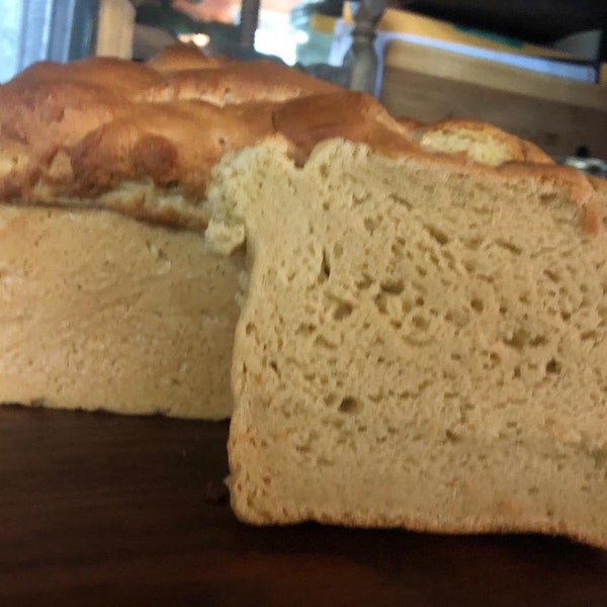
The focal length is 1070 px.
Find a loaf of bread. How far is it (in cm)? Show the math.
Pixel: (417, 341)
Endpoints: (232, 156), (605, 544)
Apparent span = √((605 - 232)² + (544 - 156)²) = 538 px
True span ≈ 14.0 cm
Depth = focal length × true span / apparent span = 1070 × 14.0 / 538 = 27.8 cm
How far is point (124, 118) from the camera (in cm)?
29.8
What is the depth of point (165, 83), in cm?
31.5
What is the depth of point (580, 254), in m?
0.280
